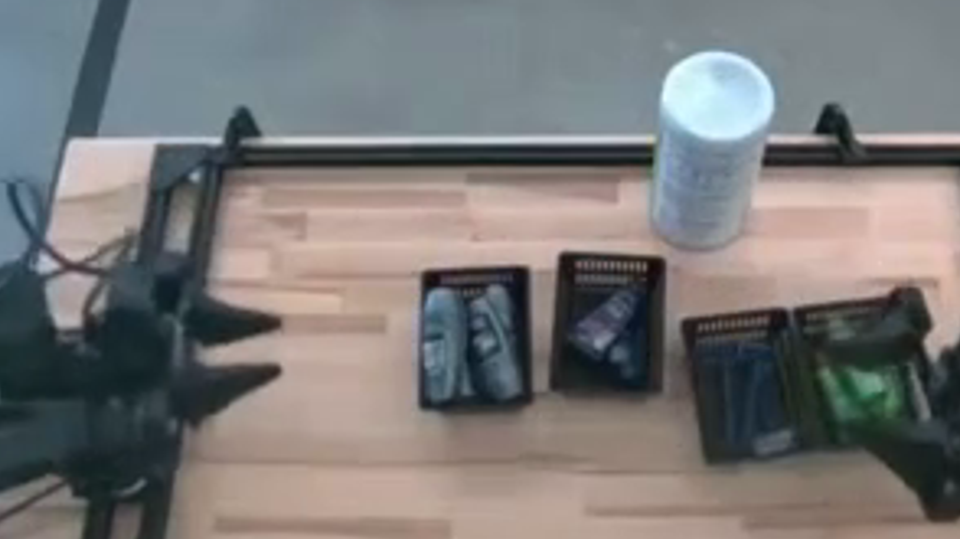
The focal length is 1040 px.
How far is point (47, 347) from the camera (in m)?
0.753
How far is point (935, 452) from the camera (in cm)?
74.3
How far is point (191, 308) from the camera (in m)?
0.846
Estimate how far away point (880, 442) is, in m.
0.756
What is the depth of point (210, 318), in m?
0.849
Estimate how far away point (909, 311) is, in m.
0.817
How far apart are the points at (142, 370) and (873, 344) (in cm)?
56.4
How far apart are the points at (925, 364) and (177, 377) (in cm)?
57.0
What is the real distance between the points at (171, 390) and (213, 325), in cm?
10.4
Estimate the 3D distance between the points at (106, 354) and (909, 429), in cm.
59.4
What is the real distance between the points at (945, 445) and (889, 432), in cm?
3.8
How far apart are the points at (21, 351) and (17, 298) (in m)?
0.039
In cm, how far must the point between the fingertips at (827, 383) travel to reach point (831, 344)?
3.6
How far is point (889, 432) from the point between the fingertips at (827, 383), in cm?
5.8
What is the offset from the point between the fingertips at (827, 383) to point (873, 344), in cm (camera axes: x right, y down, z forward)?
4.4, -2.8, 3.3
